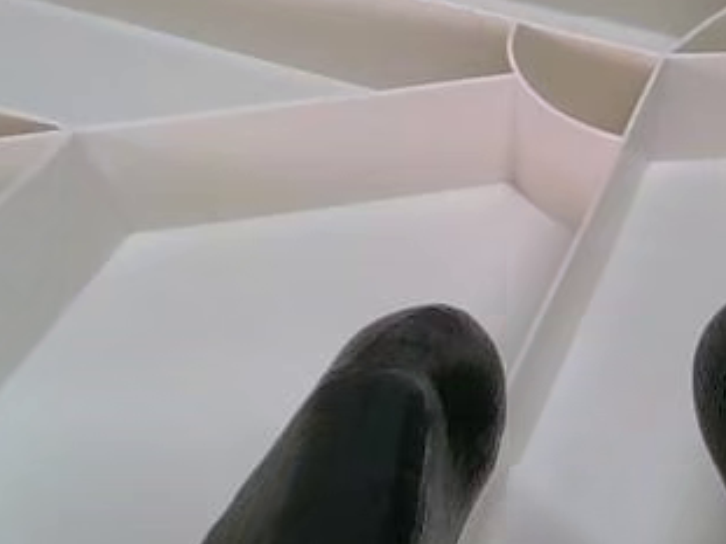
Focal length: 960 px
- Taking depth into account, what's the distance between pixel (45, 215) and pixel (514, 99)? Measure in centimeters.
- Somewhere around 8.6 cm.
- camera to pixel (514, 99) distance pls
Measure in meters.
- Its depth is about 0.173 m.
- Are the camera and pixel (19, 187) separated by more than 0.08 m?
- yes
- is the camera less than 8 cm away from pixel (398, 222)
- no
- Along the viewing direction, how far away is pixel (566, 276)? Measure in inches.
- It's roughly 6.1 in from the lens.
